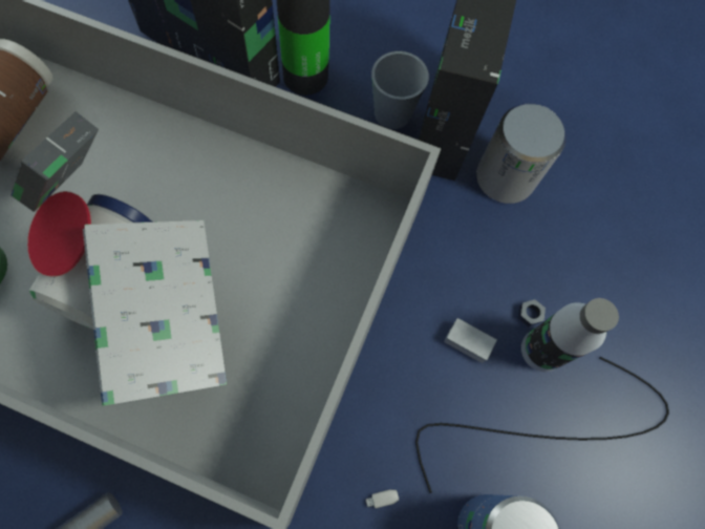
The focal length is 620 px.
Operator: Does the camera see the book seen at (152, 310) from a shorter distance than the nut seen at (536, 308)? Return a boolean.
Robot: True
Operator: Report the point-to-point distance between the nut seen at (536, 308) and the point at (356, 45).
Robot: About 42.0 centimetres
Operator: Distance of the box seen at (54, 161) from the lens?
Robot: About 57.6 centimetres
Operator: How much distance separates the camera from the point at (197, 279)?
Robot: About 62.6 centimetres
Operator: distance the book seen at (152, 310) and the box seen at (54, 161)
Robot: About 16.8 centimetres
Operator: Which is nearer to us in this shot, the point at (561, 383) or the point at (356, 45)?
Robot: The point at (561, 383)
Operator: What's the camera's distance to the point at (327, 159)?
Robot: About 74.6 centimetres
